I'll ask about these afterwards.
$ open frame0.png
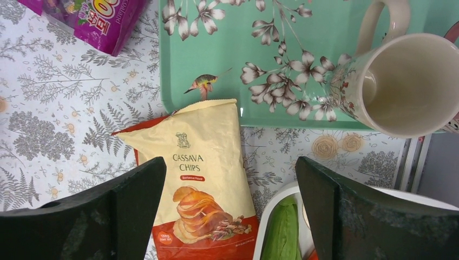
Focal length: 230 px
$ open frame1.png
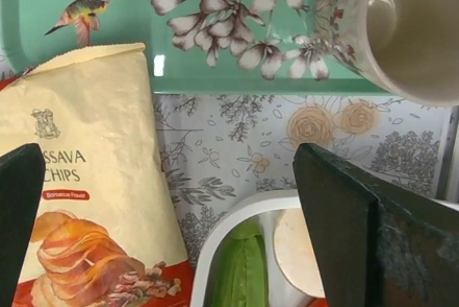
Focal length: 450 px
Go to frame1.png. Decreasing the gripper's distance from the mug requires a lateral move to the right.
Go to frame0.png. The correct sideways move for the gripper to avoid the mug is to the left.
